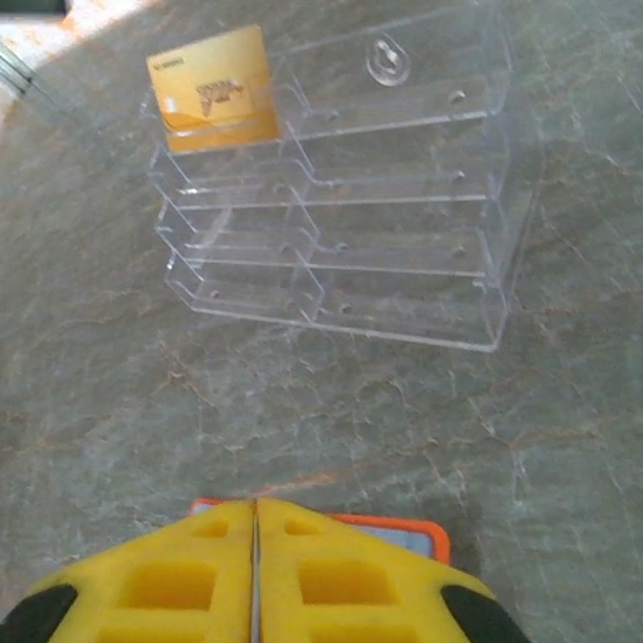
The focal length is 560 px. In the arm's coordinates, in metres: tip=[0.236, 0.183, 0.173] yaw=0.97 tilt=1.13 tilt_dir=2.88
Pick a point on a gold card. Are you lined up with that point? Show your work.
Gold card: pixel (213, 81)
Where the gripper would land if lowered vertically: (503, 601)
Error right in the picture ≈ -0.069 m
Error up in the picture ≈ 0.245 m
Picture right, in the arm's axes = (cos(yaw), sin(yaw)) = (cos(0.97), sin(0.97)) = (0.565, 0.825)
Picture up, in the arm's axes = (-sin(yaw), cos(yaw)) = (-0.825, 0.565)
Move = error right × picture right + error up × picture up = -0.069 × (0.565, 0.825) + 0.245 × (-0.825, 0.565) = (-0.241, 0.081) m
New position = tip + move = (0.236, 0.183) + (-0.241, 0.081) = (-0.005, 0.264) m
Distance to move = √((-0.241)² + 0.081²) = 0.254 m
Lined up (within 0.02 m)? 0.254 ≥ 0.02, so no
